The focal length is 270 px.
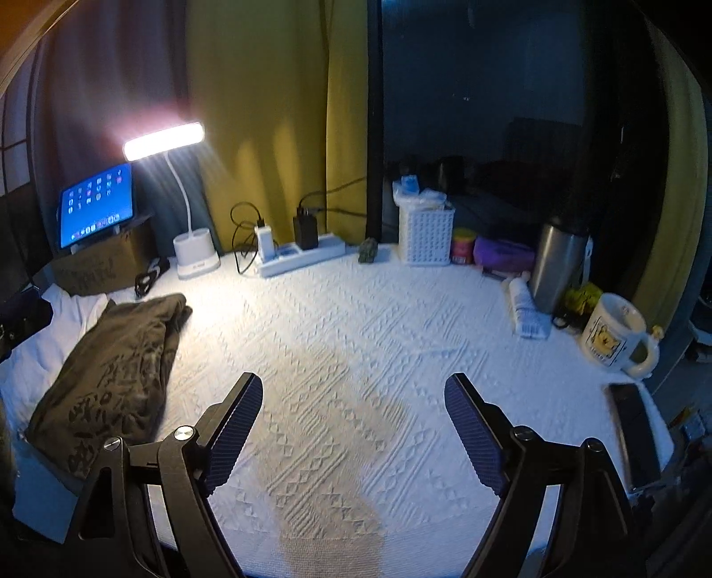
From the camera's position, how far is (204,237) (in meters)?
0.54

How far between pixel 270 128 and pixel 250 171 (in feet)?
0.32

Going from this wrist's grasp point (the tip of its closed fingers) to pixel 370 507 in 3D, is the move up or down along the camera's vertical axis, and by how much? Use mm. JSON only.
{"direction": "down", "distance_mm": 142}

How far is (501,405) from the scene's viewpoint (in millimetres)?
267

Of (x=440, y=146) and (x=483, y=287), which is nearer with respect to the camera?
(x=483, y=287)

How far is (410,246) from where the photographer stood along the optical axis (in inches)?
19.96

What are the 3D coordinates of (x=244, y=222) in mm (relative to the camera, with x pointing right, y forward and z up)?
(-241, 550, 182)

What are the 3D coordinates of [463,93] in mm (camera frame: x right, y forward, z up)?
(256, 464, 497)

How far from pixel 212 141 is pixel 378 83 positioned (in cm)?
34.0

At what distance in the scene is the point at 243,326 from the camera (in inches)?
15.54

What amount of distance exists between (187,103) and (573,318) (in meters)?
0.81

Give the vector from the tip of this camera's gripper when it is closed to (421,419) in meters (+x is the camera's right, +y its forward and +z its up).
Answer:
(0.070, 0.138, -0.085)

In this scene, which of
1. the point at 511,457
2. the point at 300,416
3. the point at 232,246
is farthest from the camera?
the point at 232,246

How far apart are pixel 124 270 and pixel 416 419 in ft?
2.14

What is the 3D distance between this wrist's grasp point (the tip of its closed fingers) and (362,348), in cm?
22.9

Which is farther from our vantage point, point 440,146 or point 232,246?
point 232,246

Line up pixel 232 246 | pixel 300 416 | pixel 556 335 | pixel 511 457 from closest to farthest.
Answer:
pixel 511 457
pixel 300 416
pixel 556 335
pixel 232 246

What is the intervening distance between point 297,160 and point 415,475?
0.54m

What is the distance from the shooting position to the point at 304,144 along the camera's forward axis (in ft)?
1.51

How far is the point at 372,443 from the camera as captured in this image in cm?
24.8

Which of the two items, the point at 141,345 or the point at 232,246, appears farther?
the point at 232,246

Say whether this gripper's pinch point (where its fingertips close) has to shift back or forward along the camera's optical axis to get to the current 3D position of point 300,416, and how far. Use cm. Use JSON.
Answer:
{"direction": "forward", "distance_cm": 14.6}

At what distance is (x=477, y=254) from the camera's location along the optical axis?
1.592 ft

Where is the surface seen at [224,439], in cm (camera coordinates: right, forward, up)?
(-4.2, 7.3, -4.4)

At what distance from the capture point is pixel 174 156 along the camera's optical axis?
0.41 meters

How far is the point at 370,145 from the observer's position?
0.46 meters

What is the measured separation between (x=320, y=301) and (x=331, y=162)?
10.31 inches
